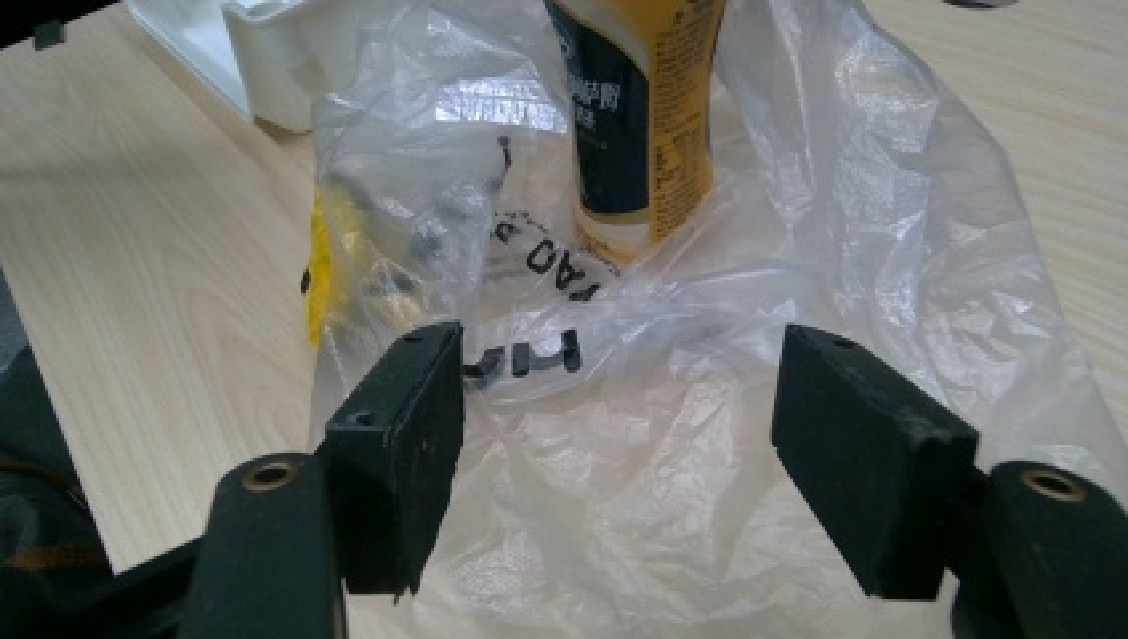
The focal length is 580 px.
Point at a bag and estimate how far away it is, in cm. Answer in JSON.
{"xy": [631, 528], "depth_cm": 17.7}
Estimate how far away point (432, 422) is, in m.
0.078
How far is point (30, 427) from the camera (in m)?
0.343
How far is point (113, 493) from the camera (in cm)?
21.3
